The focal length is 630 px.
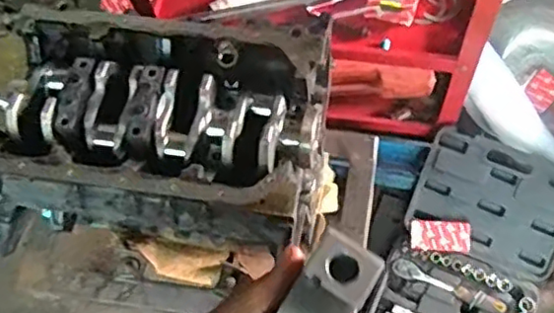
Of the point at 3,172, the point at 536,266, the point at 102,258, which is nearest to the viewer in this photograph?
the point at 3,172

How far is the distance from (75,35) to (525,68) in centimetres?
109.4

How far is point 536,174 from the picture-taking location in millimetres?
1353

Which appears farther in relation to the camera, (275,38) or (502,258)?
(502,258)

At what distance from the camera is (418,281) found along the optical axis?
1378 mm

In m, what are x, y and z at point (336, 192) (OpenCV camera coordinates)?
(0.115, 0.068, 1.199)

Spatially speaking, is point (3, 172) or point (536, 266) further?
point (536, 266)

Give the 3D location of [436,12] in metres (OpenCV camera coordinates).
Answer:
(0.323, -0.290, 1.263)

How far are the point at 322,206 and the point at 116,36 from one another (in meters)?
0.477

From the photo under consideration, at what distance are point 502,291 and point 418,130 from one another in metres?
0.423

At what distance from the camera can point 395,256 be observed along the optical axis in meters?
1.394

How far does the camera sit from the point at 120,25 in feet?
3.213

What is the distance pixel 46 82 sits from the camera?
1.018 metres

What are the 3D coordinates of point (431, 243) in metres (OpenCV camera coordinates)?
(0.345, 0.194, 1.384)

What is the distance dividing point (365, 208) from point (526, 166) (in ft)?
1.388

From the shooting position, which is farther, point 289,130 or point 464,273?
point 464,273

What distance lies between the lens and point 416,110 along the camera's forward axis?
59.95 inches

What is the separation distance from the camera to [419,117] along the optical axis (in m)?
1.525

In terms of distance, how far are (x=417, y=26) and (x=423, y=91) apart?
263 millimetres

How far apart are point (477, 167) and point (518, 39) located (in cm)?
38.7

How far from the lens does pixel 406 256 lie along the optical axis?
1393mm

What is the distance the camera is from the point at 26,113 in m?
0.968

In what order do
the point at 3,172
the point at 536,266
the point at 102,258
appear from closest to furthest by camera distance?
1. the point at 3,172
2. the point at 102,258
3. the point at 536,266
